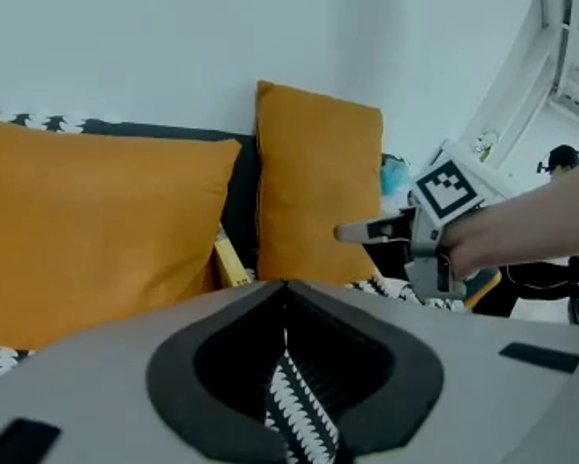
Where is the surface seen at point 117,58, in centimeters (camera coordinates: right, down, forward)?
(-29.3, -27.2, 28.0)

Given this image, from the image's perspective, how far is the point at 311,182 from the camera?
0.510 meters

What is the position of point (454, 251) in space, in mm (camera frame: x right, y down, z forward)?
(183, 30, 250)

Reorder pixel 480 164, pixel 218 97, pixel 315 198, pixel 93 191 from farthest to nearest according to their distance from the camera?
1. pixel 480 164
2. pixel 315 198
3. pixel 218 97
4. pixel 93 191

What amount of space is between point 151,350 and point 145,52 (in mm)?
454

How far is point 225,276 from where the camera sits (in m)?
0.421

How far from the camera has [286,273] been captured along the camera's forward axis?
21.42 inches

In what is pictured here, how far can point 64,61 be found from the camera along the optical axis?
234 millimetres

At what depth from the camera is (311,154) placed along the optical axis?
49.8cm

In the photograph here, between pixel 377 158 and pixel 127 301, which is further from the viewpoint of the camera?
pixel 377 158

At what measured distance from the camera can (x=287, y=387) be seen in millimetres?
465

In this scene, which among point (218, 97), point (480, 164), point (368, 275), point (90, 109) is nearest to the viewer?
point (90, 109)

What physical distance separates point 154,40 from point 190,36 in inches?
2.50

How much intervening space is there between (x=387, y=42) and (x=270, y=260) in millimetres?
651

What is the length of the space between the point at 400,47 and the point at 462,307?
95.7cm

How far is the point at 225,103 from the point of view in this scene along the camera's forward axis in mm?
448

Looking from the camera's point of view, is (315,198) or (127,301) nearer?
(127,301)

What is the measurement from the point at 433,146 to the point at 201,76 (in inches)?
46.95

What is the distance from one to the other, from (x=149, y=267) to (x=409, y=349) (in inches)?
13.93

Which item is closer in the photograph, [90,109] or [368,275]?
[90,109]

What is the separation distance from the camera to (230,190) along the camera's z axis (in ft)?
1.736

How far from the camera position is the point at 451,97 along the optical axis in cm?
86.8

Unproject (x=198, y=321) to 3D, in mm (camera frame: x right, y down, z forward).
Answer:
(-30, 31, 80)
